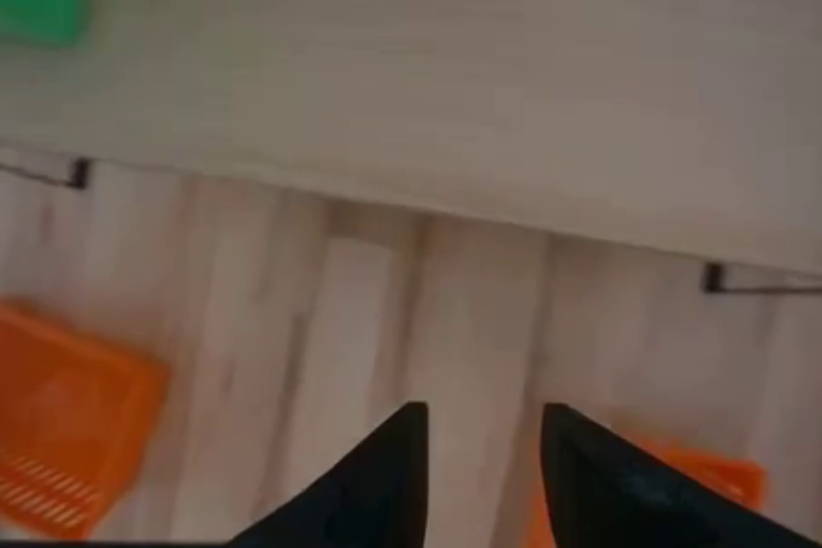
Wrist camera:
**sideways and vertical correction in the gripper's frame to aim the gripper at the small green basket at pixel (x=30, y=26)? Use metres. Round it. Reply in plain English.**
The in-plane displacement from the gripper axis to the small green basket at pixel (x=30, y=26) amounts to 0.15 metres left and 0.09 metres up.

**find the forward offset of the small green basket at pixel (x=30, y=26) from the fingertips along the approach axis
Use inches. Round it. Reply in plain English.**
Depth-wise, along the approach, the small green basket at pixel (x=30, y=26) lies in front of the fingers by 5 inches.

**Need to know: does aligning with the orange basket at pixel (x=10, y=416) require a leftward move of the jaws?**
Yes

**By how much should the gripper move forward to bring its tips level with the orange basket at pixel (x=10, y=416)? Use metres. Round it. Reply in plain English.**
For the fingertips to be even with the orange basket at pixel (x=10, y=416), the arm must advance 0.23 metres.

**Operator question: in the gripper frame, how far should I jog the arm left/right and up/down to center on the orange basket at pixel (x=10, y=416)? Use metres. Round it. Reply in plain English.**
In the end effector's frame, pointing the fingers straight at the orange basket at pixel (x=10, y=416) calls for a shift of 0.28 metres left and 0.12 metres down.

